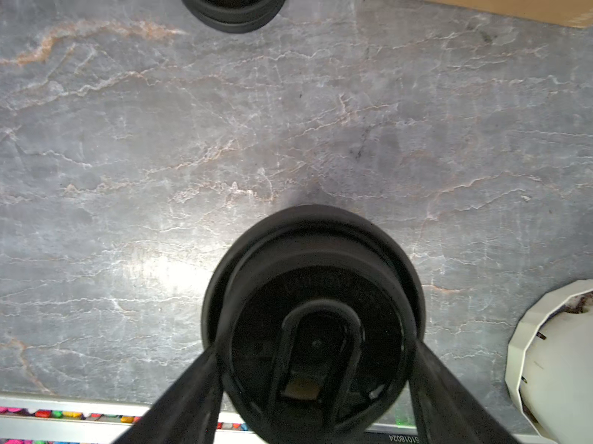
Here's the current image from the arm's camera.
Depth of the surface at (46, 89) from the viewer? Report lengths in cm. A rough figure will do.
20 cm
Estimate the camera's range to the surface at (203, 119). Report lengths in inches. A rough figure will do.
8 in
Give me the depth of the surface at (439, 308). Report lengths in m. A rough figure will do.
0.24 m
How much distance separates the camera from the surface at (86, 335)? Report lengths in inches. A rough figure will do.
9 in
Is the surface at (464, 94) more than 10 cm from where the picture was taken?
yes
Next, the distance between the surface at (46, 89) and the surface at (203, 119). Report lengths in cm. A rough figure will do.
11 cm
